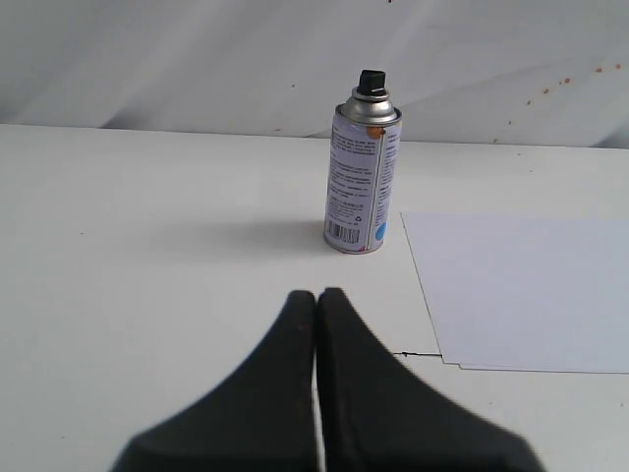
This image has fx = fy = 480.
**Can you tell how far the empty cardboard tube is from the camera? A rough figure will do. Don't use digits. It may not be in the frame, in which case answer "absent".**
absent

**How far is the spray can from where the picture was taken? A rough figure will do. Don't use digits. It may not be in the frame, in which case answer "absent".**
forty-two centimetres

**Give the pixel coordinates of the paper. It may not be in the frame, in which case answer "absent".**
column 521, row 289

